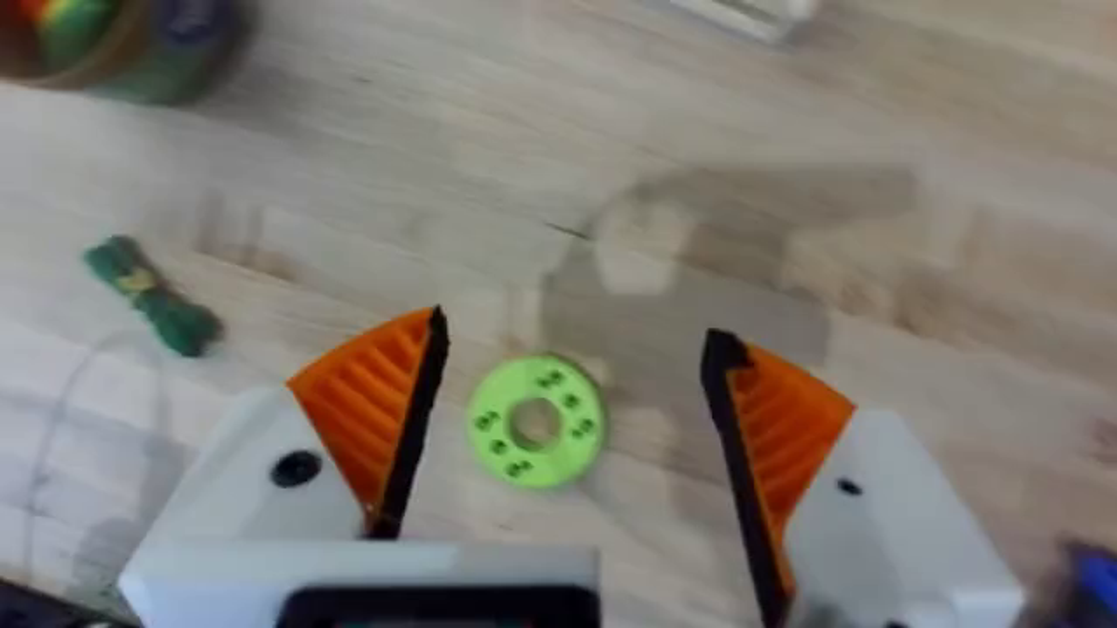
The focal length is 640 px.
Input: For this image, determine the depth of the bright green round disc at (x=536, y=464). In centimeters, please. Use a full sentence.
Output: From the lens, the bright green round disc at (x=536, y=464) is about 42 cm away.
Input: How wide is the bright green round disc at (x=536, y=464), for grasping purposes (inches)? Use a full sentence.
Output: The physical width of the bright green round disc at (x=536, y=464) comes out to 4 in.
